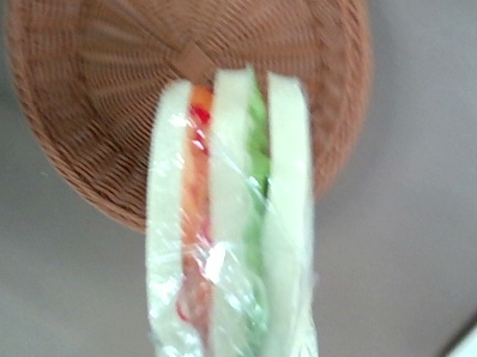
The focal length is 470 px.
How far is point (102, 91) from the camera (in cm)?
41.4
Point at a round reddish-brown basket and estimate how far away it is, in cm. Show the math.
Location: (126, 5)
Opposite edges: (13, 73), (370, 73)
Apparent span = 370 - 13 = 357 px
Actual span ~ 28.8 cm
Depth = focal length * actual span / apparent span = 470 * 28.8 / 357 = 37.9 cm
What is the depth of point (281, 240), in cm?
13.2
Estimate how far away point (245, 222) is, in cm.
13.1
